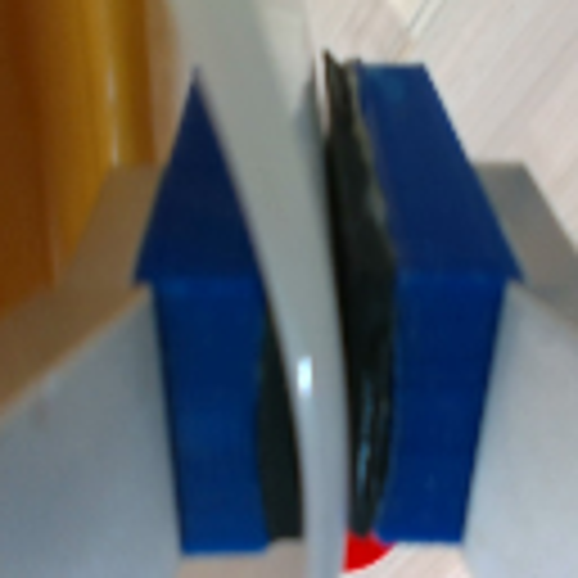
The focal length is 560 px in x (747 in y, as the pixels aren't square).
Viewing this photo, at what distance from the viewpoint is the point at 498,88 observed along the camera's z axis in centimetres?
29.6

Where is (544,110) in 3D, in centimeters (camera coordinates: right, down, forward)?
(13.6, -7.1, 30.1)

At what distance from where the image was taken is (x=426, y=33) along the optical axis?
11.26 inches

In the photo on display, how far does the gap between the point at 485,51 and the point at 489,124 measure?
30 mm

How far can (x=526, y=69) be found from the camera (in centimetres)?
29.3

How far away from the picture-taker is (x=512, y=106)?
30.0 centimetres

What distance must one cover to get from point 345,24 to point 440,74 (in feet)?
0.18

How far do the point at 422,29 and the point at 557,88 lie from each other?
0.253 feet

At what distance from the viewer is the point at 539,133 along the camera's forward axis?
1.004 feet

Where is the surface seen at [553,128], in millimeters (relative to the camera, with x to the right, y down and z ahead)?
(143, -64, 305)

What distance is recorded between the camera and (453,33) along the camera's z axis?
0.938 feet

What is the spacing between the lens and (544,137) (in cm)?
30.7

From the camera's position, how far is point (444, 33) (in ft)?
0.94

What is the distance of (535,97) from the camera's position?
298 millimetres

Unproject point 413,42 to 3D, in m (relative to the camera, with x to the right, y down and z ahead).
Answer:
(0.063, -0.094, 0.288)
